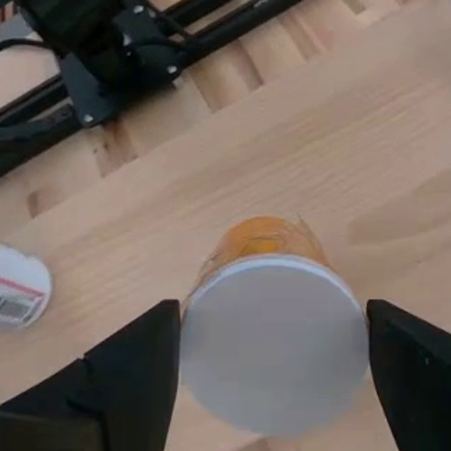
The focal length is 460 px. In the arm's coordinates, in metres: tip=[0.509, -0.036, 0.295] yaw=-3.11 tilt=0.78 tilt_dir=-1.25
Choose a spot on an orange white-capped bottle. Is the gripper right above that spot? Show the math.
Orange white-capped bottle: at (273, 340)
Going straight down, the gripper lands at: (279, 317)
Offset right in the image: about -0.002 m
Offset up in the image: about -0.005 m
Image right, in the arm's axes = (cos(yaw), sin(yaw)) = (cos(-3.11), sin(-3.11)) = (-1.000, -0.032)
Image up, in the arm's axes = (-sin(yaw), cos(yaw)) = (0.032, -1.000)
Move = offset right * image right + offset up * image up = -0.002 * (-1.000, -0.032) + (-0.005) * (0.032, -1.000) = (0.002, 0.005) m
Goal = tip + move = (0.509, -0.036) + (0.002, 0.005) = (0.511, -0.031) m
Length of the move = sqrt(0.002^2 + 0.005^2) = 0.005 m
Lined up (within 0.02 m)? 0.005 < 0.02, so yes
